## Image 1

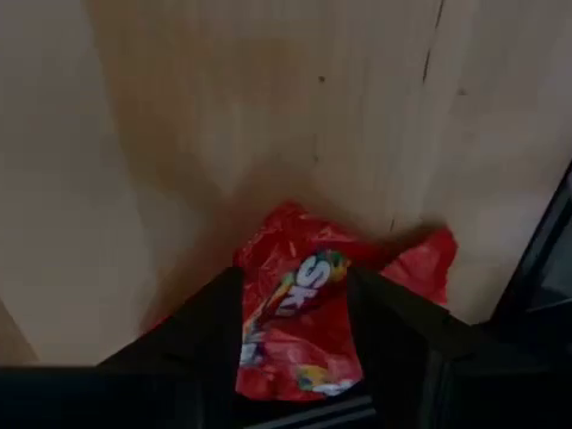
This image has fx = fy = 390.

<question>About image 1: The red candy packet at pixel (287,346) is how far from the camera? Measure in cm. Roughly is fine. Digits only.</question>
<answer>12</answer>
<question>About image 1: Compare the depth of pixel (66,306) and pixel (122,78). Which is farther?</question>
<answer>pixel (66,306)</answer>
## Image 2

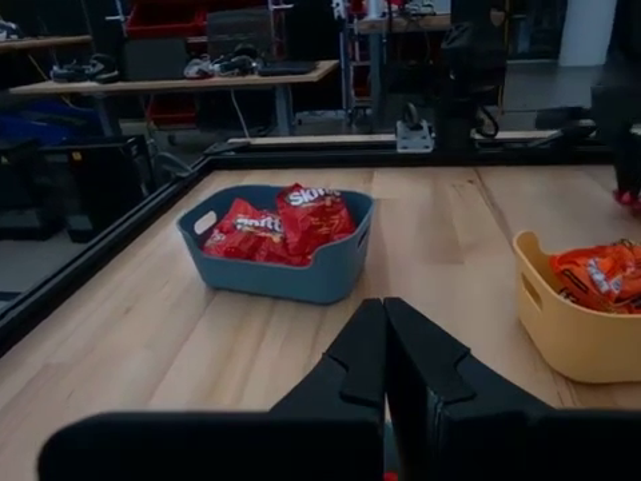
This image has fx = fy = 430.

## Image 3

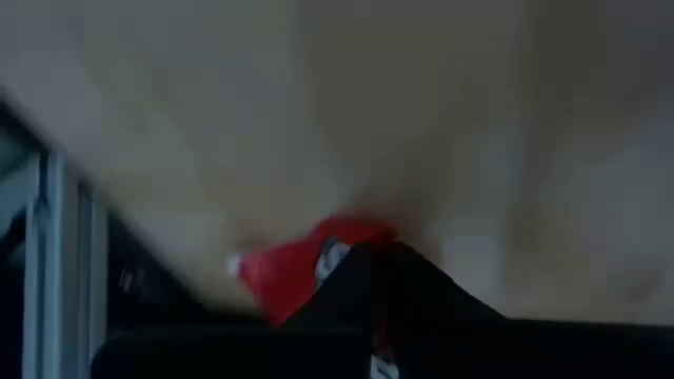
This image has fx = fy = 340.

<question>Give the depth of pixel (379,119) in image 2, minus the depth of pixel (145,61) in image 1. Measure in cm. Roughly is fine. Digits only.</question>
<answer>291</answer>
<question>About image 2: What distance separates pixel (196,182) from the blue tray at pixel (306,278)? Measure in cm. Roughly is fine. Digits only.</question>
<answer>35</answer>
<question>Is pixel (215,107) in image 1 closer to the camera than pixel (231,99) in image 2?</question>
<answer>yep</answer>
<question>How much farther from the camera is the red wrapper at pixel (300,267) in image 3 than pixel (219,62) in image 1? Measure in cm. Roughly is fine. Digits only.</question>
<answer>3</answer>
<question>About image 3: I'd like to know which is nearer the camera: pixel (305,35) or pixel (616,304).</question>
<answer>pixel (305,35)</answer>
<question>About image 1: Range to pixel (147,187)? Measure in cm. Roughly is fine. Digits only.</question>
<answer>10</answer>
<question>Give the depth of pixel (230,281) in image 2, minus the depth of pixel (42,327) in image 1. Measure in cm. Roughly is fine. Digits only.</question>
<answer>24</answer>
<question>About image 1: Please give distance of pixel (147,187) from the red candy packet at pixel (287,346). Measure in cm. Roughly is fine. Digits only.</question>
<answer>6</answer>
